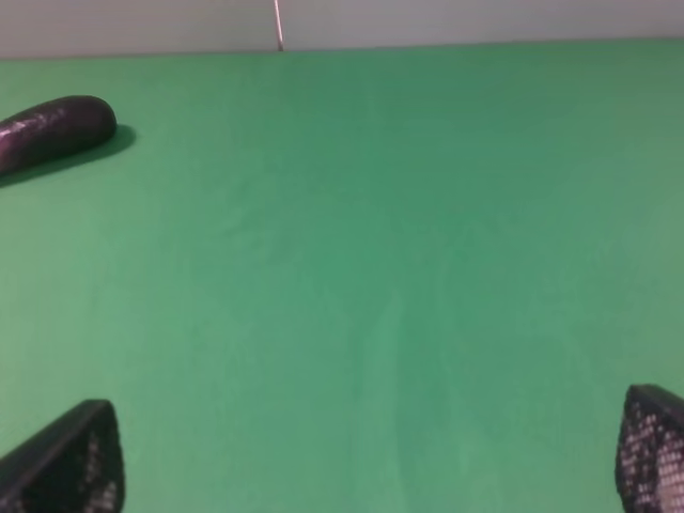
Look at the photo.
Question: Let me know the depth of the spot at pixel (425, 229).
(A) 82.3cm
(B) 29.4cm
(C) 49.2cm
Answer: (C) 49.2cm

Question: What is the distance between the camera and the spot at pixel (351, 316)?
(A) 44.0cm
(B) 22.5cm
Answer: (A) 44.0cm

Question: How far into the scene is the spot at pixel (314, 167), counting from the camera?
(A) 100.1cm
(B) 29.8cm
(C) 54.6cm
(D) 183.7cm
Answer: (C) 54.6cm

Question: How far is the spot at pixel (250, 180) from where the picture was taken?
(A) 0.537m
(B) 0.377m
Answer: (A) 0.537m

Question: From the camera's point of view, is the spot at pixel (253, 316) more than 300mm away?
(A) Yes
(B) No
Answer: (A) Yes

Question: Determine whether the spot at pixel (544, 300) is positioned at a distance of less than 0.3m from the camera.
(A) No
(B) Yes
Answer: (A) No

